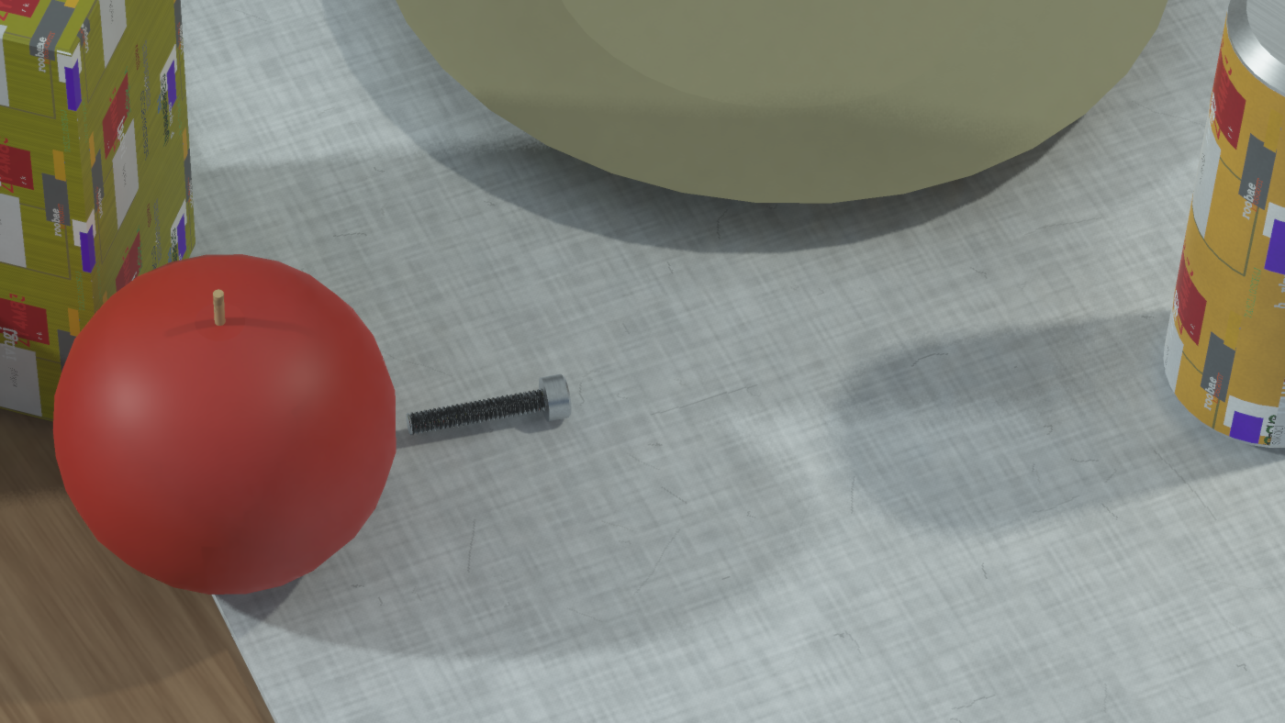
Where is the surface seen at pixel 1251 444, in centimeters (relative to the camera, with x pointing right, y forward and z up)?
(15.5, 117.1, -2.1)

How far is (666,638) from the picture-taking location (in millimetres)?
1131

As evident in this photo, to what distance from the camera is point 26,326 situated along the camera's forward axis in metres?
1.14

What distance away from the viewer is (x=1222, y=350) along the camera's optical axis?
1.15 m

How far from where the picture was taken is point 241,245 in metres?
1.21

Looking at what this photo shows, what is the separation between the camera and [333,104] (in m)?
1.24

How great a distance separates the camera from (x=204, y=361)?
3.558ft

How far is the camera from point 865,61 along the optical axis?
1.25 m

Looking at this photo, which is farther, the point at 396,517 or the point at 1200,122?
the point at 1200,122

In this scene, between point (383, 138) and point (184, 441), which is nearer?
point (184, 441)

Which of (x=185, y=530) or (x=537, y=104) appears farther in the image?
(x=537, y=104)

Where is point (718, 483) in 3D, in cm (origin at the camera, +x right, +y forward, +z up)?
(1.9, 116.3, -3.1)

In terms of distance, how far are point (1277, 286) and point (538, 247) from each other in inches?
7.96

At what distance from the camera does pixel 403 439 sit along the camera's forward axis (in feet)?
3.83

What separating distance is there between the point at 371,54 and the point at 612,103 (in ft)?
0.23

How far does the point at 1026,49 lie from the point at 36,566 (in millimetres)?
307

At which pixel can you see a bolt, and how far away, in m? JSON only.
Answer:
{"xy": [498, 407], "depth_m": 1.166}
